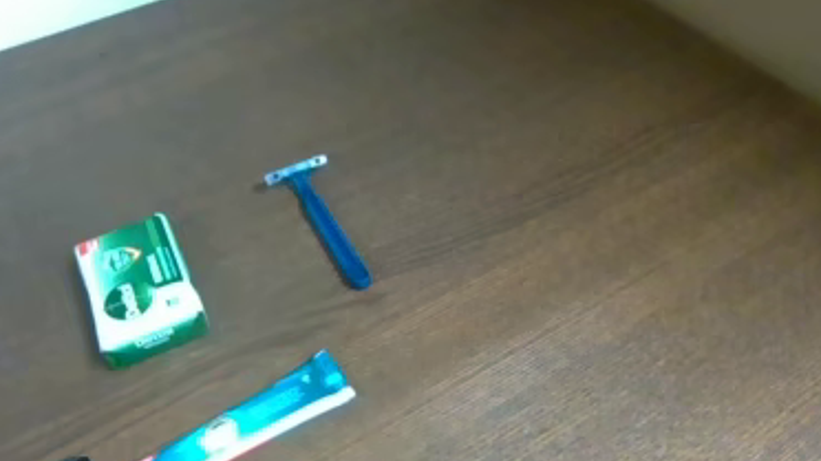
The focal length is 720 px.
Input: More than 10 cm wide: is that true of the green packet?
Output: no
Input: Work out how far the blue razor is from the camera's viewpoint. (Unit: centimeters) Answer in a sentence.
Output: The blue razor sits 49.9 cm from the camera.
Input: distance from camera to the toothpaste tube at 312,391, in centimeters? Answer in a sentence.
Output: The range from the camera to the toothpaste tube at 312,391 is 38.4 cm.
Input: i need the depth for the green packet
(Unit: centimeters) Answer in a sentence.
Output: The z-distance from the camera to the green packet is 40.2 cm.
